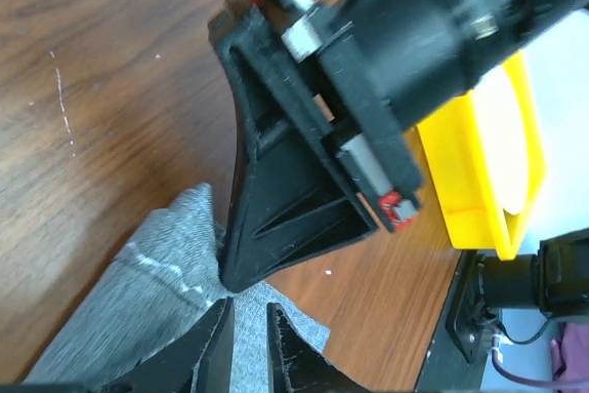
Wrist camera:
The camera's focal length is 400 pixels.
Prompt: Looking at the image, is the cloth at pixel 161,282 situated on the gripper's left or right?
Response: Going by the photo, left.

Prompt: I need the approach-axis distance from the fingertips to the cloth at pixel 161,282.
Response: Roughly 1.3 cm.

